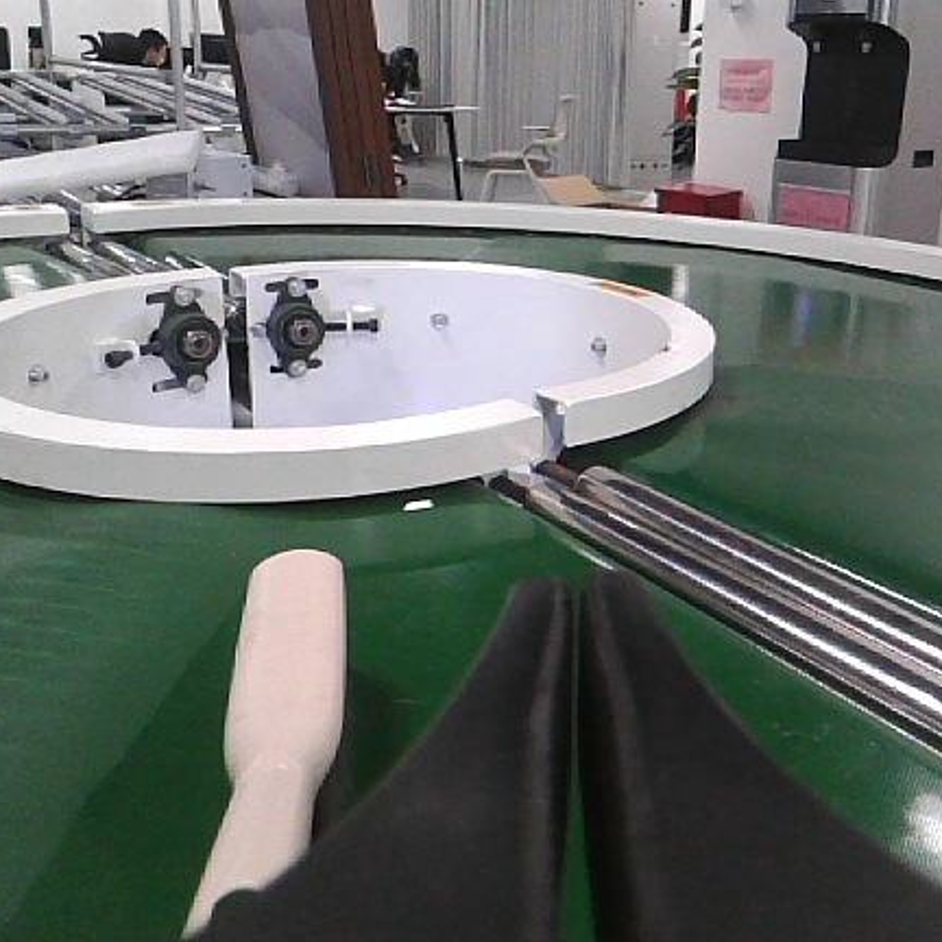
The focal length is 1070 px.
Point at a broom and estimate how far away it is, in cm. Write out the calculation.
Pixel: (280, 705)
Edges: (226, 736), (336, 756)
Size in pixels = sqrt((336 - 226)**2 + (756 - 736)**2) = 112 px
Physical size ~ 3.6 cm
Distance from the camera = focal length * physical size / size in pixels = 1070 * 3.6 / 112 = 34.4 cm
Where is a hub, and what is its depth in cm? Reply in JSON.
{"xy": [308, 408], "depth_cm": 116.6}
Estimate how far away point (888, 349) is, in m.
1.05
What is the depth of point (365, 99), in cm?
207.2
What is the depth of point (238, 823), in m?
0.28
